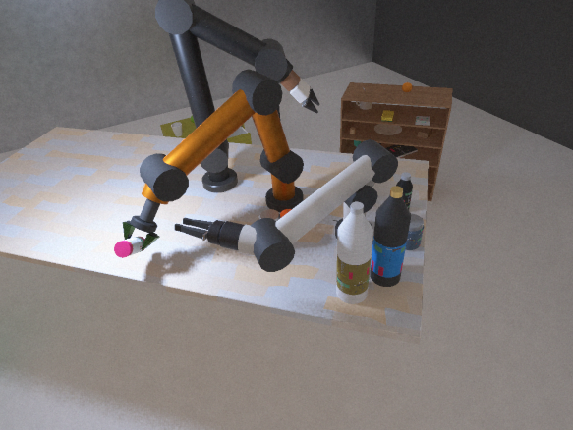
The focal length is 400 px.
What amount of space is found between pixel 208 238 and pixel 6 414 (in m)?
1.627

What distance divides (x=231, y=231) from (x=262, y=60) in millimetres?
628

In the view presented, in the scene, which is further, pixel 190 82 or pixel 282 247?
pixel 190 82

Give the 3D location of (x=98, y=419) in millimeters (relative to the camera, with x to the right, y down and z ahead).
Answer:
(-840, 917, 1775)

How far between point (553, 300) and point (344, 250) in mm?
1743

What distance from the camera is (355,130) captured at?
283.5 centimetres

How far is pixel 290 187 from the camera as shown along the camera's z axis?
140.7 cm

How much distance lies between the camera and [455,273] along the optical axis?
2310mm

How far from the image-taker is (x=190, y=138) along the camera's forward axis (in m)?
1.139

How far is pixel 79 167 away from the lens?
5.850 feet

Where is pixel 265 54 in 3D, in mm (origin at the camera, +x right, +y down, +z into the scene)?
(-66, -514, 1272)

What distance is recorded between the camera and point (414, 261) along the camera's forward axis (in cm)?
121.2

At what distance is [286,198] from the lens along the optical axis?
1429mm

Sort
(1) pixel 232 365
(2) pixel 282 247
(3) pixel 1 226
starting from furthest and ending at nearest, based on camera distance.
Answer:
(1) pixel 232 365 > (3) pixel 1 226 > (2) pixel 282 247

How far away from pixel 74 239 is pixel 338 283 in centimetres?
94.6

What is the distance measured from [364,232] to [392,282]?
0.853ft

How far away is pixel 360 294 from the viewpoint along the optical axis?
3.541ft

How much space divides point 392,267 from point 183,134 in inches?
82.05

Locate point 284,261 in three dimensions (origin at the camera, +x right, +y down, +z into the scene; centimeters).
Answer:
(-0.5, 11.3, 95.9)

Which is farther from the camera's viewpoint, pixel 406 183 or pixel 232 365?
pixel 232 365

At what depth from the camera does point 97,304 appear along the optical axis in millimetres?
2292

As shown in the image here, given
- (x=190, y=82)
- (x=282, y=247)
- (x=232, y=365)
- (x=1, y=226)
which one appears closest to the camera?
(x=282, y=247)
